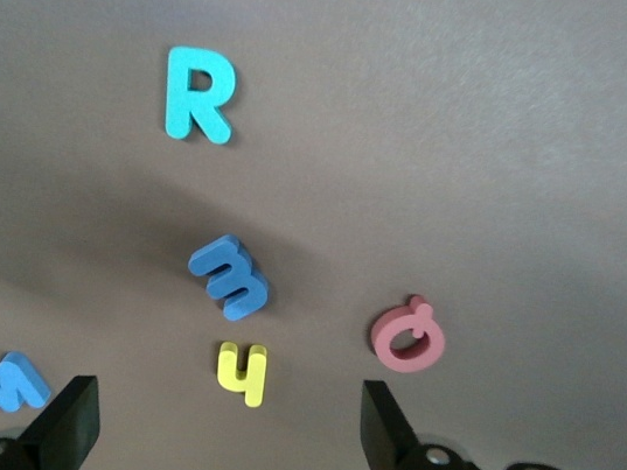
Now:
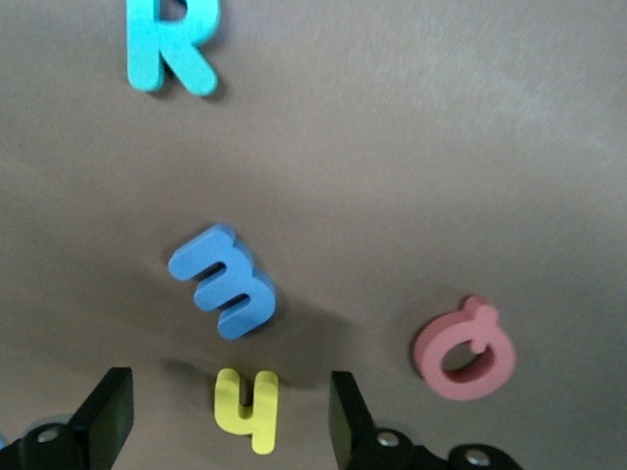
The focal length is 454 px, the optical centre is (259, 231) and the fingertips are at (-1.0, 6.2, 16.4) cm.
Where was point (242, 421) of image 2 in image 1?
[237, 382]
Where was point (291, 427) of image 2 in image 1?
[275, 387]
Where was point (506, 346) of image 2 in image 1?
[438, 334]
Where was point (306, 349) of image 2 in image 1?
[289, 328]
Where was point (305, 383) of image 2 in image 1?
[287, 352]
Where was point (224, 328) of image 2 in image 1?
[228, 312]
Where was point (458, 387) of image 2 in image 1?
[401, 363]
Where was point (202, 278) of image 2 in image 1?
[213, 274]
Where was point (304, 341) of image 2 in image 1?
[287, 322]
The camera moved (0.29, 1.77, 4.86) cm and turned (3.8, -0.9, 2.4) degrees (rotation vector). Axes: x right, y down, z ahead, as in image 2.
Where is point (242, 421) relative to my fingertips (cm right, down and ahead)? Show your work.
Match in image 1: (237, 382)
Lens distortion: small
Without the rotation = (237, 382) rotated by (-3.8, 0.9, -2.4) degrees = (251, 417)
Parallax in x = 251 - 242 = 9 px, too small to triangulate
Estimated depth ≈ 17.0 cm
Right of the camera = (x - centre x) × depth / focal length = (242 - 259) × 17.0 / 454 = -0.6 cm
Down from the camera = (y - centre y) × depth / focal length = (421 - 231) × 17.0 / 454 = 7.1 cm
From the fingertips = (right, down, depth) - fingertips = (-0.6, 7.1, 17.0) - (-1.0, 6.2, 16.4) = (0.4, 0.9, 0.6) cm
Between the fingers? maybe
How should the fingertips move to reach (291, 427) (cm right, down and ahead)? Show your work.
Match in image 1: (275, 387)
Lens distortion: small
Without the rotation = (275, 387) rotated by (-3.8, 0.9, -2.4) degrees = (290, 421)
Parallax in y = 421 - 427 = -6 px, too small to triangulate
Estimated depth ≈ 17.8 cm
Right of the camera = (x - centre x) × depth / focal length = (291 - 259) × 17.8 / 454 = 1.3 cm
Down from the camera = (y - centre y) × depth / focal length = (427 - 231) × 17.8 / 454 = 7.7 cm
From the fingertips = (right, down, depth) - fingertips = (1.3, 7.7, 17.8) - (-1.0, 6.2, 16.4) = (2.3, 1.5, 1.4) cm
Between the fingers? maybe
